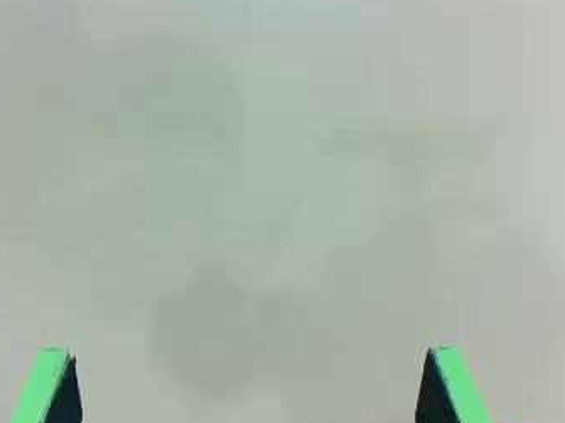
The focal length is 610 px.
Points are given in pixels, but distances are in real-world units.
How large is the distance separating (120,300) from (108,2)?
135mm

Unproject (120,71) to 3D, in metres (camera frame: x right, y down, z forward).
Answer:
(-0.071, -0.062, 0.260)

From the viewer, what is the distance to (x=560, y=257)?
1.017ft

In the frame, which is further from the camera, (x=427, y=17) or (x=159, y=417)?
(x=427, y=17)

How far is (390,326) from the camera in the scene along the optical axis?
28.0 cm

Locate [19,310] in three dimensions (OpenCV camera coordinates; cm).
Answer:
(-11.0, 4.2, 23.9)

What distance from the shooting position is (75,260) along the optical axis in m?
0.25

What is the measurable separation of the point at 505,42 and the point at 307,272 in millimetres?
170

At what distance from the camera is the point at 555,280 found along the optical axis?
0.31 meters

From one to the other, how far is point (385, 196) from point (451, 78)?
0.245 feet

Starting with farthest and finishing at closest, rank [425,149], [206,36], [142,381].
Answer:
[425,149] → [206,36] → [142,381]

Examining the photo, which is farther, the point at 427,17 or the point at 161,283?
the point at 427,17

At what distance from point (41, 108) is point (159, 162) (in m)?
0.06

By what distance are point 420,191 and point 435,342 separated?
0.241ft

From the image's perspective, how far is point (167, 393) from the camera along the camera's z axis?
25.1 centimetres

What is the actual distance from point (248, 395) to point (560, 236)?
0.19 metres

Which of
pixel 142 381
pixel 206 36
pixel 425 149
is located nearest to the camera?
pixel 142 381

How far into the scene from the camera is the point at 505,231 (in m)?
0.30

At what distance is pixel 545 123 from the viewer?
1.040 feet

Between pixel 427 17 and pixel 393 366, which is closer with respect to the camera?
pixel 393 366

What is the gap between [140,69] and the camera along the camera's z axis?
26.3cm

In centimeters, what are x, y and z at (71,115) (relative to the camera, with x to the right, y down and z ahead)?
(-9.1, -4.2, 25.3)

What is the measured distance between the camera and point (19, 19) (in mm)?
251
